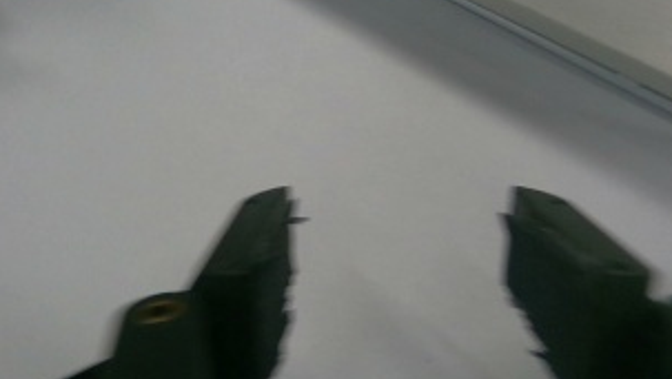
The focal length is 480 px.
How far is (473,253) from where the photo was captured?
0.164 metres

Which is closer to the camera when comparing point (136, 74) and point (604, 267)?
point (604, 267)

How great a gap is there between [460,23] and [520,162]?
0.079 m

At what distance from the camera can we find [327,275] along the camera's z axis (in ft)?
0.543

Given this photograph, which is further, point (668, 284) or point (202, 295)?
point (668, 284)

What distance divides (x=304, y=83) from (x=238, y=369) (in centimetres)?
15.7

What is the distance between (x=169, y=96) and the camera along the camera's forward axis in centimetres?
21.6

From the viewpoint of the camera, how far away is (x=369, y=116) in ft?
0.654

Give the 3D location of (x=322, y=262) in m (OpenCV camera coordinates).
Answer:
(-0.004, 0.026, 0.168)

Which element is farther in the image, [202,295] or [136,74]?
[136,74]

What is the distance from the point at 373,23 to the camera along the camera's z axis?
22.7 centimetres

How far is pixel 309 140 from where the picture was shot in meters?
0.196

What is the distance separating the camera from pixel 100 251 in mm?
180

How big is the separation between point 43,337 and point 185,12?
6.35 inches

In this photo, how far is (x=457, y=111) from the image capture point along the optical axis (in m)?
0.196

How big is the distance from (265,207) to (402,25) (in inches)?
6.30

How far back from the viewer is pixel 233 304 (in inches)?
2.81

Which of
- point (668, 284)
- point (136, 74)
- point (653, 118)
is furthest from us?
point (136, 74)

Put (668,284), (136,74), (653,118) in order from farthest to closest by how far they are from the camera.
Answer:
(136,74), (653,118), (668,284)

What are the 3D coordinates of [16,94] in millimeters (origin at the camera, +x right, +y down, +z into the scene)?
(-145, -43, 226)

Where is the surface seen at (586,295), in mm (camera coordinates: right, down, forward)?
(37, 16, 70)

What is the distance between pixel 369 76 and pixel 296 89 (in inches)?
1.27

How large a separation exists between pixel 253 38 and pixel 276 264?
0.567ft
